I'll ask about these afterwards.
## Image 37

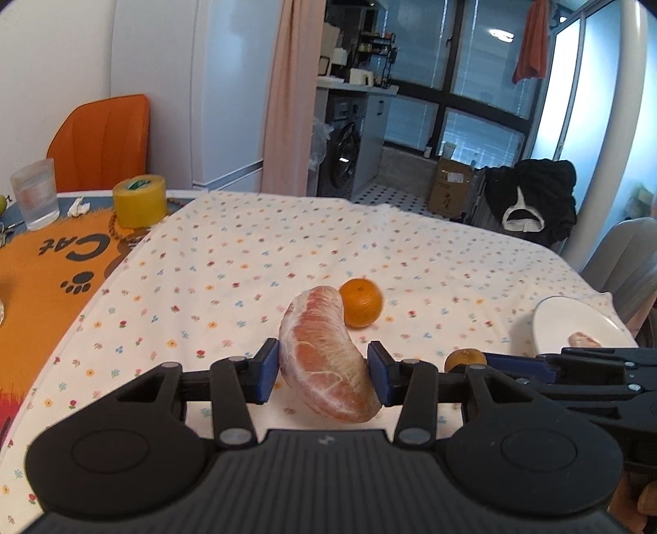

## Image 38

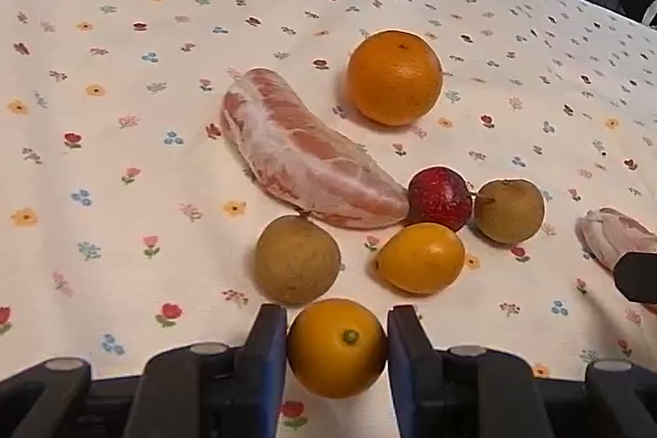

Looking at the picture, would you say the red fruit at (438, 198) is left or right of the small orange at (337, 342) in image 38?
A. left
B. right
B
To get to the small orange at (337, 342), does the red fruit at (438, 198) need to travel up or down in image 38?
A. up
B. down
B
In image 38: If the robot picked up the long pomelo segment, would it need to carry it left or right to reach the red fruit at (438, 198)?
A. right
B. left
A
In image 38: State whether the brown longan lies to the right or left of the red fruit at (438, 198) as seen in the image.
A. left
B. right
A
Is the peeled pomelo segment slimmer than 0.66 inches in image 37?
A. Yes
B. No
B
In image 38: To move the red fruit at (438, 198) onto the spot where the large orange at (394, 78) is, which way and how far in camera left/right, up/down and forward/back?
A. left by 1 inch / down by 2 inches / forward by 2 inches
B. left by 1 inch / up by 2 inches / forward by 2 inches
B
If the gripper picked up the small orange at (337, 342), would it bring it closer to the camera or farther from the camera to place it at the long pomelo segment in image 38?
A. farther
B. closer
A
